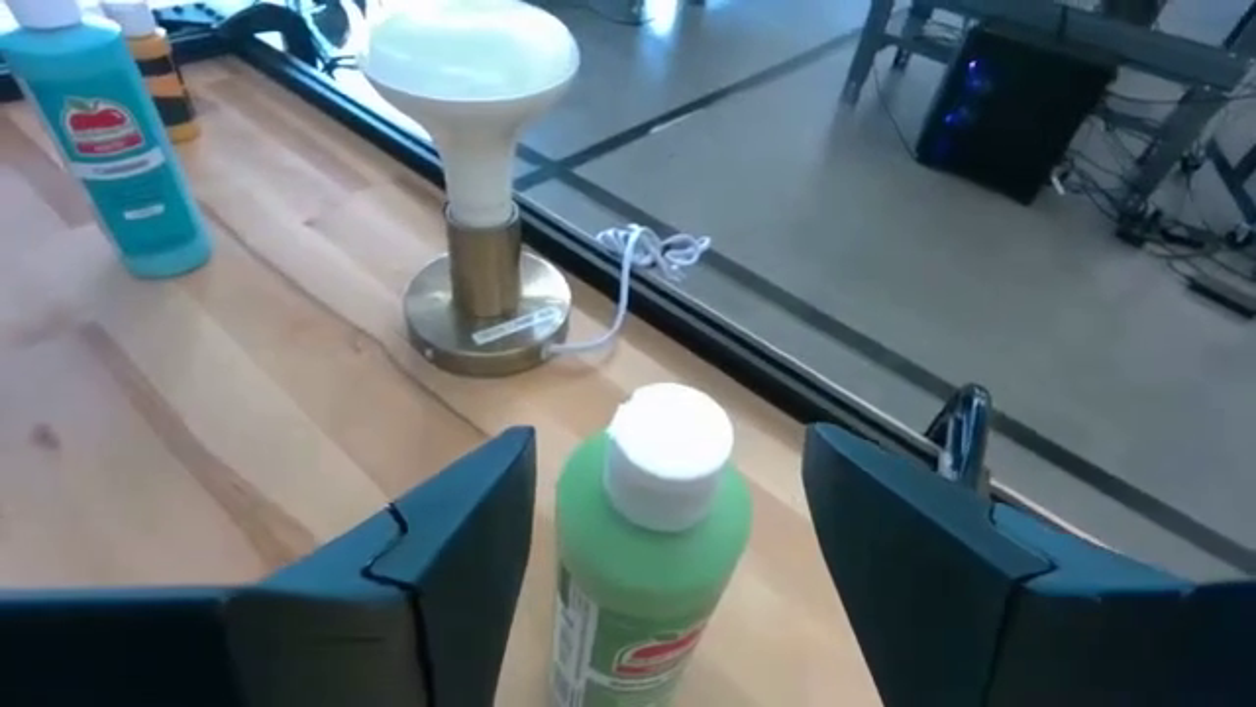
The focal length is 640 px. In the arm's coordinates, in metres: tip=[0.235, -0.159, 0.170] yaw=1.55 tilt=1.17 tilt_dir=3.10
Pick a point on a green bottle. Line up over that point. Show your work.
Green bottle: at (652, 488)
Where the gripper would land: (655, 604)
Offset right in the picture ≈ -0.003 m
Offset up in the picture ≈ 0.012 m
Picture right, in the arm's axes = (cos(yaw), sin(yaw)) = (cos(1.55), sin(1.55)) = (0.021, 1.000)
Picture up, in the arm's axes = (-sin(yaw), cos(yaw)) = (-1.000, 0.021)
Move = offset right * picture right + offset up * picture up = -0.003 * (0.021, 1.000) + 0.012 * (-1.000, 0.021) = (-0.012, -0.003) m
Target = tip + move = (0.235, -0.159) + (-0.012, -0.003) = (0.223, -0.162) m
Distance to move = sqrt((-0.012)^2 + (-0.003)^2) = 0.012 m
Lined up before moving (within 0.02 m)? 0.012 < 0.02, so yes
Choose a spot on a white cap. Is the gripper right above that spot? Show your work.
White cap: at (670, 431)
Where the gripper would land: (655, 604)
Offset right in the picture ≈ 0.000 m
Offset up in the picture ≈ 0.023 m
Picture right, in the arm's axes = (cos(yaw), sin(yaw)) = (cos(1.55), sin(1.55)) = (0.021, 1.000)
Picture up, in the arm's axes = (-sin(yaw), cos(yaw)) = (-1.000, 0.021)
Move = offset right * picture right + offset up * picture up = 0.000 * (0.021, 1.000) + 0.023 * (-1.000, 0.021) = (-0.023, 0.000) m
Target = tip + move = (0.235, -0.159) + (-0.023, 0.000) = (0.212, -0.159) m
Distance to move = sqrt((-0.023)^2 + 0.000^2) = 0.023 m
Lined up (within 0.02 m)? 0.023 >= 0.02, so no
